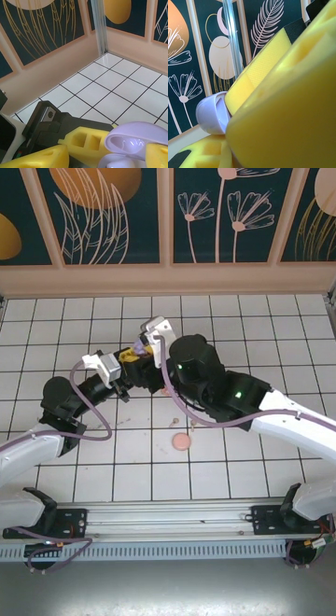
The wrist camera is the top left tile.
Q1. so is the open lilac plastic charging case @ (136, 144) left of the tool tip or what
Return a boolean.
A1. false

